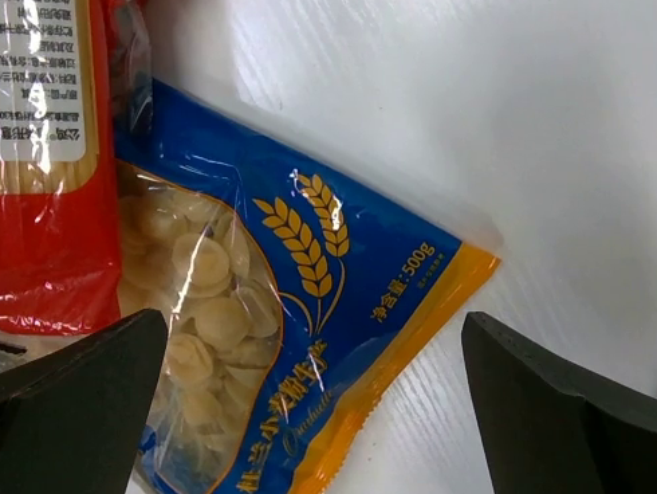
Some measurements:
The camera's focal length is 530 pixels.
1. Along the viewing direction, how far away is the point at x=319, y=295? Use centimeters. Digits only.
19.0
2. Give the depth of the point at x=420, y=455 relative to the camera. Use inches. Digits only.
9.6
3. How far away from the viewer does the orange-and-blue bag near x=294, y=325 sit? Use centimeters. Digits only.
19.4
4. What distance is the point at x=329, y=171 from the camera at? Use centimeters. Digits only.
18.5
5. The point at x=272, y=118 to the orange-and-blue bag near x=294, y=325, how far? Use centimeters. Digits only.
7.7
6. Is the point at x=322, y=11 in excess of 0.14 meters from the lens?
yes
